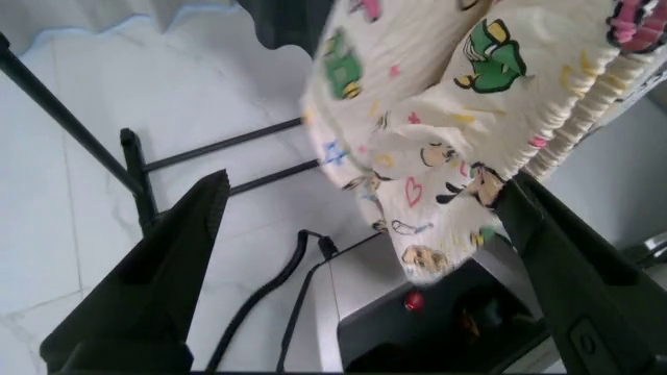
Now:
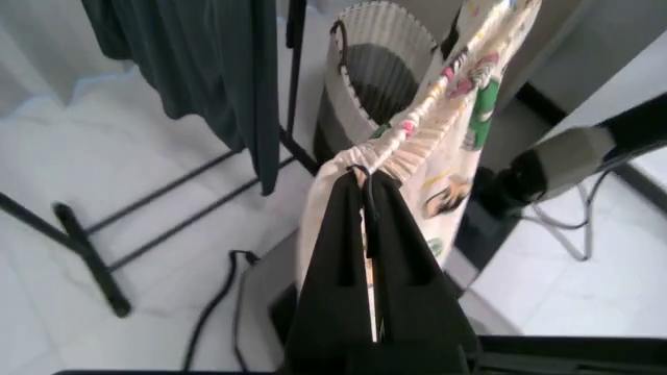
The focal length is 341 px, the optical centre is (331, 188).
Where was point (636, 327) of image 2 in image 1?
out of view
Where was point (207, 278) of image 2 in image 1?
[265, 257]
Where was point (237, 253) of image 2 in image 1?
[309, 235]
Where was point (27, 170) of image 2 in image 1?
[109, 89]
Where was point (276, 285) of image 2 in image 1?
[357, 297]
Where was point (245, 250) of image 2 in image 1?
[321, 234]
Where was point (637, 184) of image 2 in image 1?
out of view
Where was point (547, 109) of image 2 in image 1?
out of view
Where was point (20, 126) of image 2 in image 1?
[115, 44]
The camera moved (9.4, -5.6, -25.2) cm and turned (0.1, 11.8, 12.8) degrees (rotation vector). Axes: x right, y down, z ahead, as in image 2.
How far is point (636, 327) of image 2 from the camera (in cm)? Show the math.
Match in image 1: out of view, so can't triangulate
Estimated depth: about 121.9 cm
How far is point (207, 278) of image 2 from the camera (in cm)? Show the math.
Match in image 1: (265, 257)
Lens distortion: small
With the camera's turn undone = (265, 257) rotated by (-0.1, -11.8, -12.8) degrees = (207, 284)
Disparity in y = 284 - 278 = 6 px, too small to triangulate
Estimated depth: about 100.1 cm
